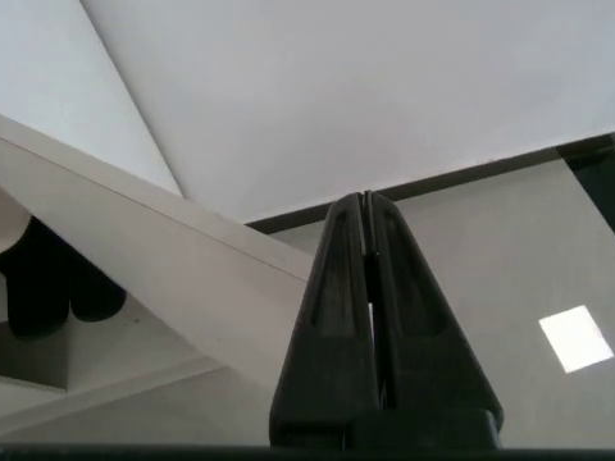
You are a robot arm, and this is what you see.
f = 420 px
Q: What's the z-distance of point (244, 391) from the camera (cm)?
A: Looks like 89.1 centimetres.
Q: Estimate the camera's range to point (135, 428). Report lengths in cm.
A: Around 85.3 centimetres.
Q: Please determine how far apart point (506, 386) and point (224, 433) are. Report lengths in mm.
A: Close to 618 millimetres.
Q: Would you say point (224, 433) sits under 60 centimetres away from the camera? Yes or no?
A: no
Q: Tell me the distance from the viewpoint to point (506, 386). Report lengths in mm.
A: That's 902 millimetres.
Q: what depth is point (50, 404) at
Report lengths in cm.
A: About 78.9 centimetres from the camera.
